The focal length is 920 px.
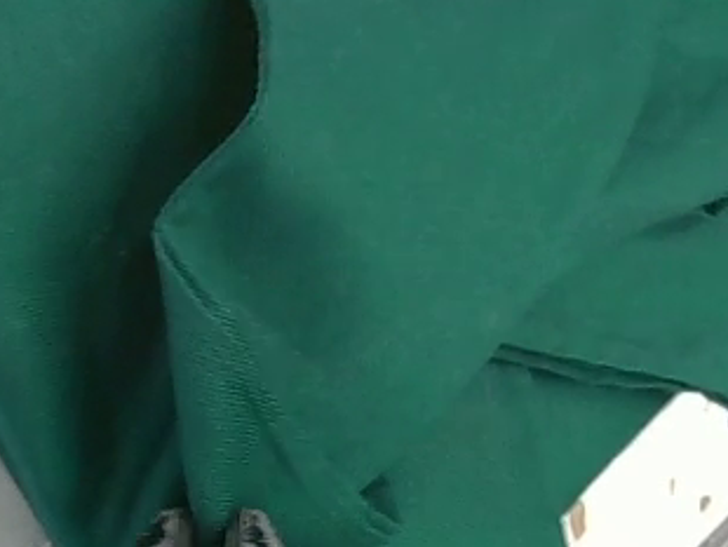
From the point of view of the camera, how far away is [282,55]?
14.4 cm

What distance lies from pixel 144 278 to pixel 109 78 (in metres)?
0.033

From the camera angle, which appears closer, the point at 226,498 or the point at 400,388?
the point at 226,498

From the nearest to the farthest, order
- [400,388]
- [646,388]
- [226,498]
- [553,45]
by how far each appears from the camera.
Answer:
[226,498], [400,388], [553,45], [646,388]

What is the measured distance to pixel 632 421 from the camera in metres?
0.266

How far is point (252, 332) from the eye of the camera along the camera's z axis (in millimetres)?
139

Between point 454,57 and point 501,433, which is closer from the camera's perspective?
point 454,57

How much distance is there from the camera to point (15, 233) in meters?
0.137

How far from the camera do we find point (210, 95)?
0.164 metres

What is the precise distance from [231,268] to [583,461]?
0.145 metres

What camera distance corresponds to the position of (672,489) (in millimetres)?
369

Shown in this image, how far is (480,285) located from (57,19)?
3.39 inches

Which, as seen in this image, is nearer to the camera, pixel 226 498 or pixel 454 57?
pixel 226 498

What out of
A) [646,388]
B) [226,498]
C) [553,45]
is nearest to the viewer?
[226,498]

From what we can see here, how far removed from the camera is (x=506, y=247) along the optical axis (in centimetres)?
17.6

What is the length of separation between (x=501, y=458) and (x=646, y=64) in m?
0.096

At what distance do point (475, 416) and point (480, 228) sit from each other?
55mm

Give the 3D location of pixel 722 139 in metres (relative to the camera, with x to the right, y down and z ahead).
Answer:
(0.091, -0.034, 0.250)

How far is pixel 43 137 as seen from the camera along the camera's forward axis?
14.3 cm

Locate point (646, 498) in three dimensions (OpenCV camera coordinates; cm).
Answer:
(10.8, 8.7, 35.5)

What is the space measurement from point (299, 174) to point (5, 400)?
58 millimetres

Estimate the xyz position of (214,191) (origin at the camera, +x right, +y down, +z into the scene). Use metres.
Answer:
(-0.022, -0.012, 0.134)

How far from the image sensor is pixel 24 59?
0.471 ft
